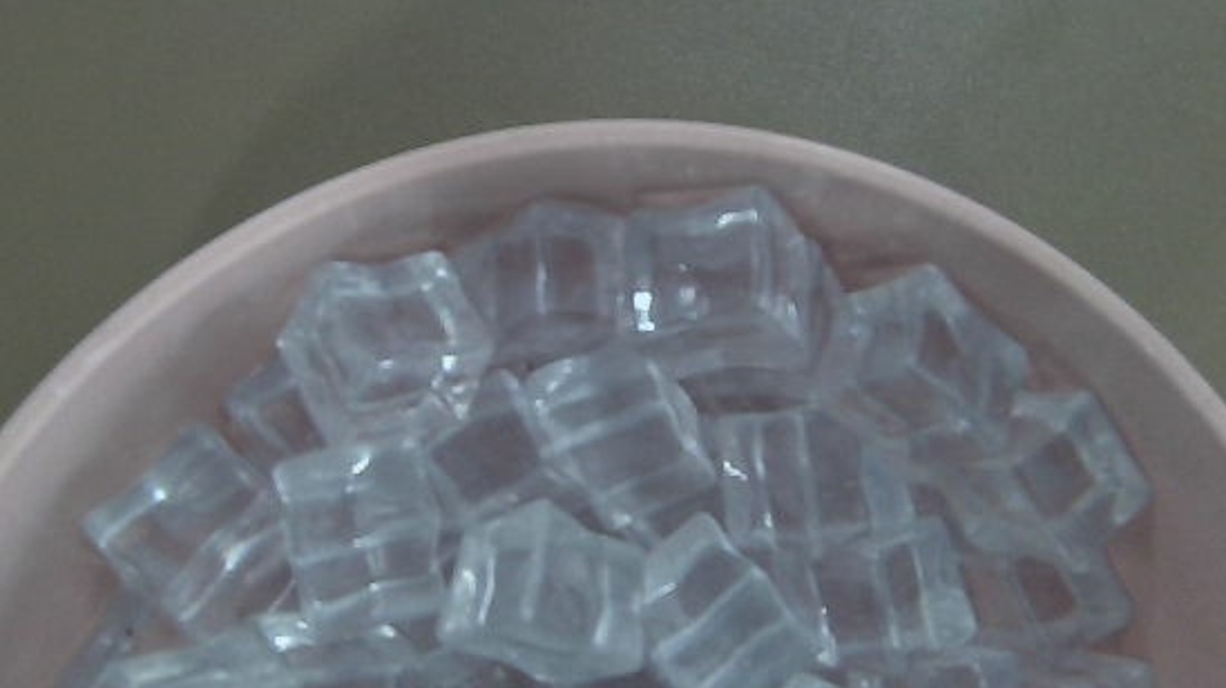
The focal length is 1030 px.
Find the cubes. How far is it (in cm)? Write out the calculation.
Position in the image: (595, 541)
Edge pixels: (459, 559), (641, 628)
Span in the image = √((641 − 459)² + (628 − 559)²) = 195 px
Physical span ≈ 3.1 cm
Distance = focal length × physical span ÷ span in the image = 1030 × 3.1 ÷ 195 = 16.4 cm
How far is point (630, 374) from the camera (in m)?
0.162
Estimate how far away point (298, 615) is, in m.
0.161
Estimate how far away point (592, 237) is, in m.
0.160
